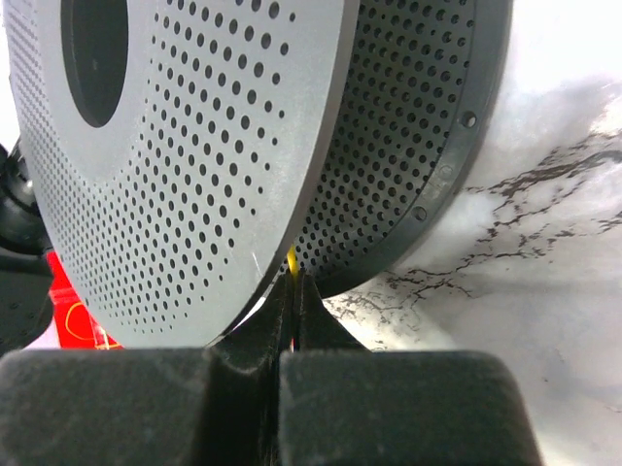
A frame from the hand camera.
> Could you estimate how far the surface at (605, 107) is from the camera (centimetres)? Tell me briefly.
About 8.6 centimetres.
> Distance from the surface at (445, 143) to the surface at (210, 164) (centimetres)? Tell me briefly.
approx 7.1 centimetres
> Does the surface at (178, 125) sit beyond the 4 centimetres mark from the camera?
Yes.
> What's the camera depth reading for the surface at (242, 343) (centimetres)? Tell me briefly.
It's about 8.4 centimetres away.
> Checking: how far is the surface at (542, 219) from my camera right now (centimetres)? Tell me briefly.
Somewhere near 10.1 centimetres.
